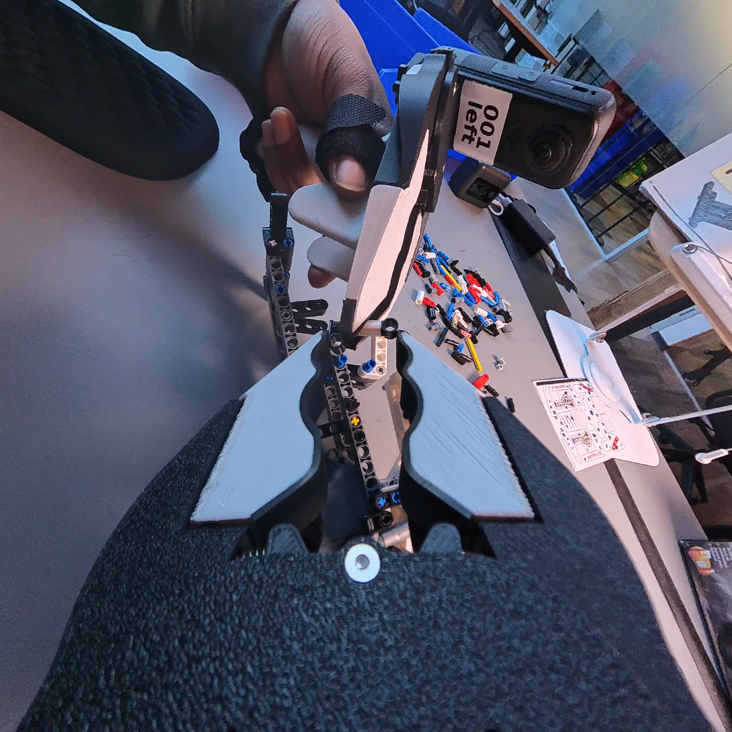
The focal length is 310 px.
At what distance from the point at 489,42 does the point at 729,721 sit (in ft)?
14.686

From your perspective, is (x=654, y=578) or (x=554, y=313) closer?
(x=654, y=578)

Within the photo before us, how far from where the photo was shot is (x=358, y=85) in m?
0.150

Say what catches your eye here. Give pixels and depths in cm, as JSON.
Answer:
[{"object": "smooth grey table", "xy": [119, 356], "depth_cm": 17.6}, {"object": "black holed beam", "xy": [350, 416], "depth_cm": 15.7}]

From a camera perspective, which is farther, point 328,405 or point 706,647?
point 706,647

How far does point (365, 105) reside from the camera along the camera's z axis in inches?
5.51

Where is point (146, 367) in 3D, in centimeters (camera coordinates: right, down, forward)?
(-12.9, 0.1, 18.1)

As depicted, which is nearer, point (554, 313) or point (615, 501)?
point (615, 501)

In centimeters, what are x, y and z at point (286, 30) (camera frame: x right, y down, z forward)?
(-4.0, -17.0, 15.6)

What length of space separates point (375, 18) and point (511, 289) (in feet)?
1.525

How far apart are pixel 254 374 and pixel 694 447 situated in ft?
10.674

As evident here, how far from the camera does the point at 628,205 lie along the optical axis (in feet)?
13.802

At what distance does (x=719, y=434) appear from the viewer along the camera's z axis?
1.582 meters

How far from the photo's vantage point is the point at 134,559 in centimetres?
5.6

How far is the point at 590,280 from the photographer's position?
2.912 m

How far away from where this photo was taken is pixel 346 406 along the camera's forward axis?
0.156 meters

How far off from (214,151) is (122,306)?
18.6 cm

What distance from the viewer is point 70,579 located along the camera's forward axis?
0.430 ft
